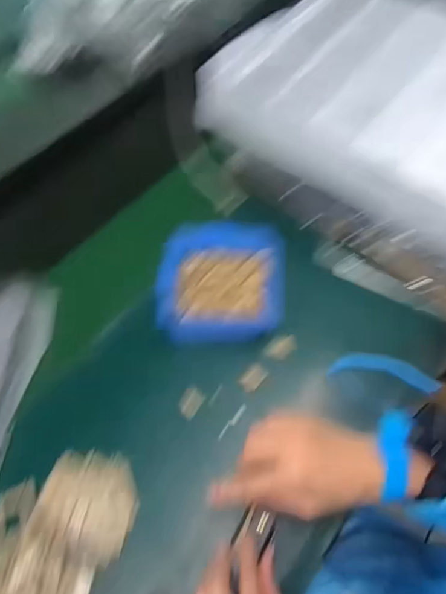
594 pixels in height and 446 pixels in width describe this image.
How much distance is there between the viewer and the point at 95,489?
1.416ft

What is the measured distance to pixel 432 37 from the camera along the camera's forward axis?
52.2cm

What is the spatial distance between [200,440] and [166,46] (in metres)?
0.71

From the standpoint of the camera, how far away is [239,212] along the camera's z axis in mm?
633

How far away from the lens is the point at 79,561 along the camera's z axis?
0.40 metres

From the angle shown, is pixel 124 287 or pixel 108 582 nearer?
pixel 108 582

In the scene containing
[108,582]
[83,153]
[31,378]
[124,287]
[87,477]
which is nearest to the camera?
[108,582]

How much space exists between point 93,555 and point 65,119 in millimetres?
1107

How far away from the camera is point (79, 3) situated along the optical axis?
0.90m

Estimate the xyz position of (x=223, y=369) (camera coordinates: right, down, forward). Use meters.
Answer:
(0.001, 0.089, 0.496)

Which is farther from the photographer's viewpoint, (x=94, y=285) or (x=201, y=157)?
(x=201, y=157)

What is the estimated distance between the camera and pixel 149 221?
62.2cm

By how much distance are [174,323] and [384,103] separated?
365mm

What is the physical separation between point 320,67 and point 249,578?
573 mm

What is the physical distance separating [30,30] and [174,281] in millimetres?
675

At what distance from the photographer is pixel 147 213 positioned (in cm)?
62.6

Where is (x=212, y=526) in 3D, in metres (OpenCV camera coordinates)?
(-0.011, 0.244, 0.420)

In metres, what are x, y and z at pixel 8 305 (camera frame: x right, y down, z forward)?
(-0.279, 0.013, 0.552)

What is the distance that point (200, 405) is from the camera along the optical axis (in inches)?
18.72

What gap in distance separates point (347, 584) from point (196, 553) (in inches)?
7.64

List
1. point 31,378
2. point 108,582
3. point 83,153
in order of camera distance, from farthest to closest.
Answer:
point 83,153 → point 31,378 → point 108,582

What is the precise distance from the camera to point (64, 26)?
87.5 cm
